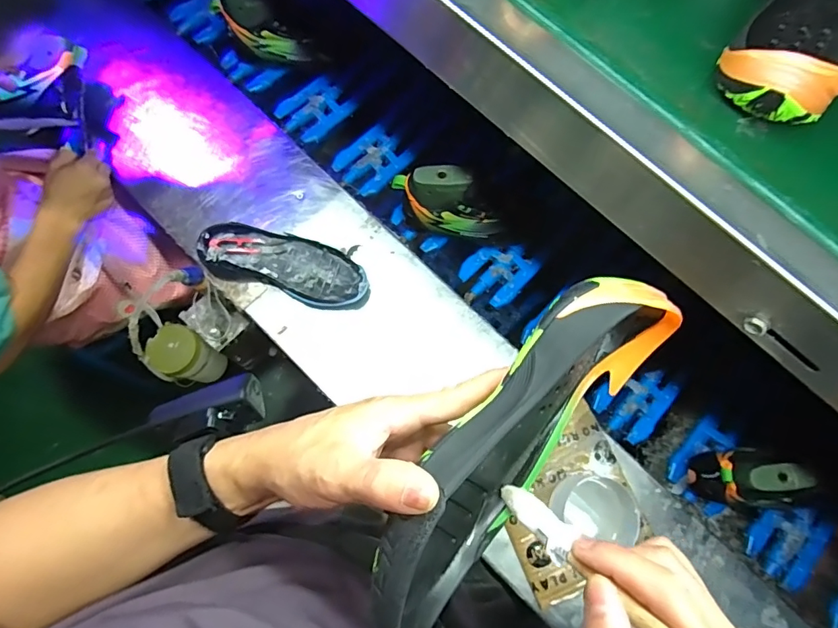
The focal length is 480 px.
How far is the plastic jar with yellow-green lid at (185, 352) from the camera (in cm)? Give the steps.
Edge pixels: (157, 330), (219, 378)
True size ≈ 12.3 cm
Apparent size = √((219 − 157)² + (378 − 330)²) = 78 px
Distance from the camera = focal length × true size / apparent size = 480 × 12.3 / 78 = 75.7 cm
